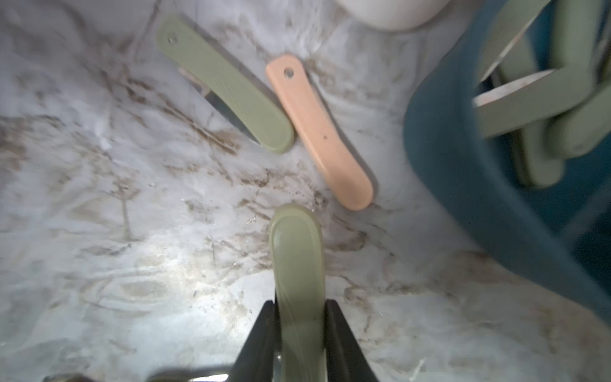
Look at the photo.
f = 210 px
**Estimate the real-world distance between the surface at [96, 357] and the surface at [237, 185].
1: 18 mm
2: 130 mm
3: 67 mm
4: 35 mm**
2: 130 mm

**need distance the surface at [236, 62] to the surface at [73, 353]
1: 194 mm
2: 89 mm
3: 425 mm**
1: 194 mm

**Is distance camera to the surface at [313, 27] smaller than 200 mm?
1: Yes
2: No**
1: Yes

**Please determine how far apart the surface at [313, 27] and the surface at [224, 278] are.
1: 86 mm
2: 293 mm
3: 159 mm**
3: 159 mm

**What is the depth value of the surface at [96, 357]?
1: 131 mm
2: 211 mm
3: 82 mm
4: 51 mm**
1: 131 mm

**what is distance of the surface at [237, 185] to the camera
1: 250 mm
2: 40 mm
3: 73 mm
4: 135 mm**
4: 135 mm

